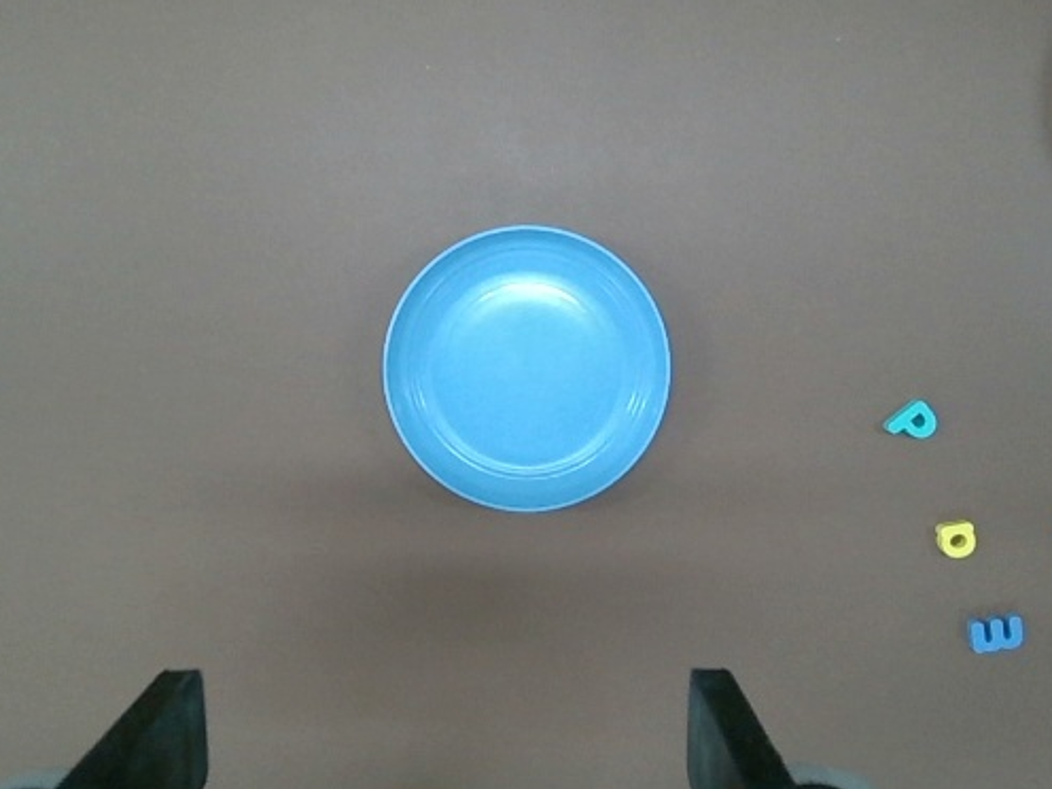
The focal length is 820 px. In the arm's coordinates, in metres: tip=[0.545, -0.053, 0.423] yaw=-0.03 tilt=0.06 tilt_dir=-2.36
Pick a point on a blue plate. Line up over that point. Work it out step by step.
Blue plate: pixel (524, 363)
Where the gripper would land: (511, 387)
Offset right in the image ≈ 0.010 m
Offset up in the image ≈ 0.017 m
Image right, in the arm's axes = (cos(yaw), sin(yaw)) = (cos(-0.03), sin(-0.03)) = (1.000, -0.030)
Image up, in the arm's axes = (-sin(yaw), cos(yaw)) = (0.030, 1.000)
Move = offset right × image right + offset up × image up = 0.010 × (1.000, -0.030) + 0.017 × (0.030, 1.000) = (0.011, 0.017) m
New position = tip + move = (0.545, -0.053) + (0.011, 0.017) = (0.556, -0.036) m
Length of the move = √(0.011² + 0.017²) = 0.02025 m
Lined up to begin with (within 0.02 m)? 0.02025 ≥ 0.02, so no
